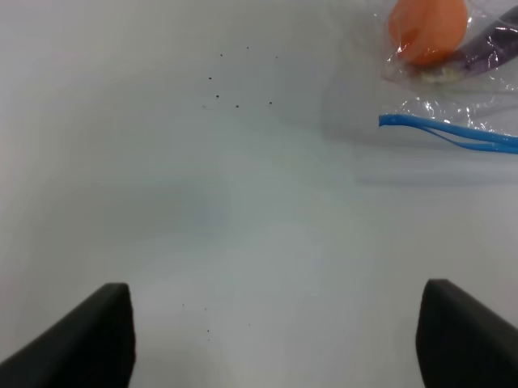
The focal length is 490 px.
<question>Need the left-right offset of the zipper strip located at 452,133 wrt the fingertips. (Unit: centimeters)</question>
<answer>Right by 15.6 cm</answer>
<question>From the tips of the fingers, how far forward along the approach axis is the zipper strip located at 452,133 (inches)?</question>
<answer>11.6 in</answer>
